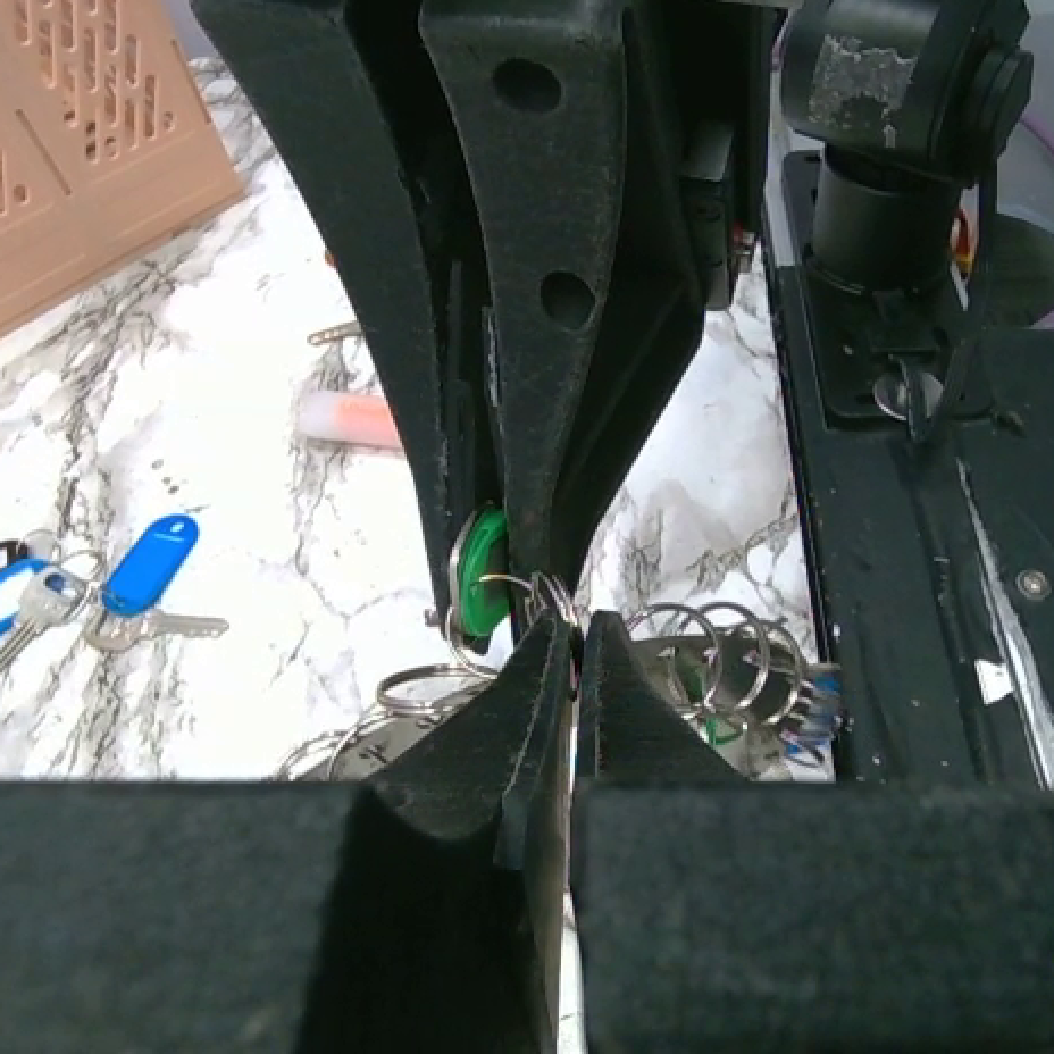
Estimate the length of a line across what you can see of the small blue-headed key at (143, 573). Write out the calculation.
Real size ≈ 4.6 cm
Opposite edges: (117, 613), (182, 517)
Size in the image = sqrt((182 - 117)^2 + (613 - 517)^2) = 116 px
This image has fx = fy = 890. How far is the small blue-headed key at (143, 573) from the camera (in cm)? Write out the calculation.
Depth = focal length * real size / size in the image = 890 * 4.6 / 116 = 35.3 cm
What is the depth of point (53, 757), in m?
0.31
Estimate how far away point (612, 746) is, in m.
0.09
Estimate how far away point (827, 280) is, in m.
0.41
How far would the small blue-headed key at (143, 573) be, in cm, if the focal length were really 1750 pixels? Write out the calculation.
Depth = focal length * real size / size in the image = 1750 * 4.6 / 116 = 69.4 cm
